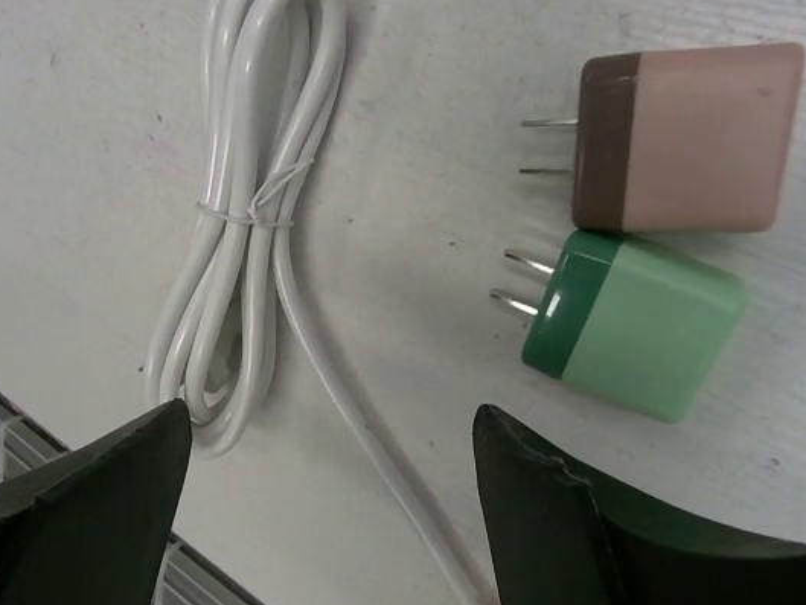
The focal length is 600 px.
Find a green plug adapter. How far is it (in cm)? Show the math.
Location: (636, 328)
Edges: (582, 387), (641, 240)
Apparent size = sqrt((641 - 582)**2 + (387 - 240)**2) = 158 px
Physical size ~ 4.0 cm
Depth = focal length * physical size / apparent size = 600 * 4.0 / 158 = 15.2 cm
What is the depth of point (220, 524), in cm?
29.7
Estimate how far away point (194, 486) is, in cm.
29.9
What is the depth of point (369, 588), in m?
0.26
